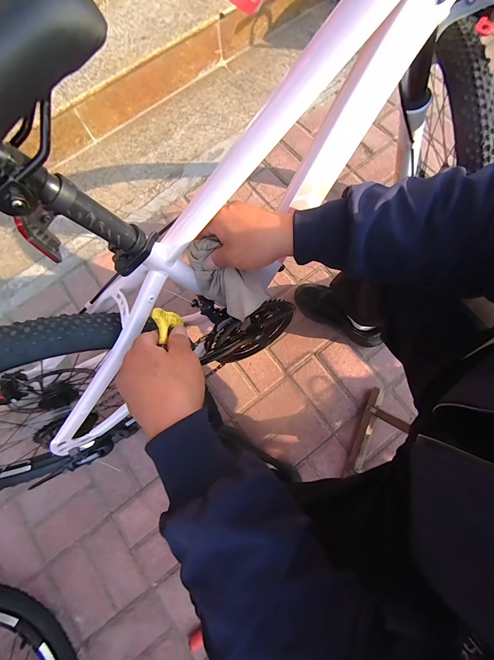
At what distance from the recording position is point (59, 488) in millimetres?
767

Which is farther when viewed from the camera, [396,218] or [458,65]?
[458,65]

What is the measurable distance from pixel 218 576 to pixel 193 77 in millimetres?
1436

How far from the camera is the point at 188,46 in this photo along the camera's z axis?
0.975 metres

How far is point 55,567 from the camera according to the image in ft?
2.379

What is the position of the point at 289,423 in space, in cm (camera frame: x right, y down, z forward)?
(11.8, 25.8, 78.9)

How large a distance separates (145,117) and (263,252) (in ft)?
3.483

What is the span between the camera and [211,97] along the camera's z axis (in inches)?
42.56

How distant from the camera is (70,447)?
20.07 inches

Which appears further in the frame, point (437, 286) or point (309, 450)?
point (309, 450)

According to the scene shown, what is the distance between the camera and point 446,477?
0.208 m

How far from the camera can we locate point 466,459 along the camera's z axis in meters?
0.203

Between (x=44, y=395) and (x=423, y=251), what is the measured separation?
648 mm

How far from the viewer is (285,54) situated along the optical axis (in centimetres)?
110.7

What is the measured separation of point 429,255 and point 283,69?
48.96 inches

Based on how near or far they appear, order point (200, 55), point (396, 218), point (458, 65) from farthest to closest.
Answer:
1. point (200, 55)
2. point (458, 65)
3. point (396, 218)

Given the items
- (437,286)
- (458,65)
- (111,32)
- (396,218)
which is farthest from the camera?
(111,32)

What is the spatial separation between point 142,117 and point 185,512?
1.282 m

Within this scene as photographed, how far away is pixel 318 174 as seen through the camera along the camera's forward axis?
0.378 m

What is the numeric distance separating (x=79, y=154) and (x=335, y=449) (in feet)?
4.204

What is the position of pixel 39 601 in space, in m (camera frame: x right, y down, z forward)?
(-0.498, 0.652, 0.687)

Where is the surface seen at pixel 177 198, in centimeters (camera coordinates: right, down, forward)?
(-23.6, -44.9, 97.9)
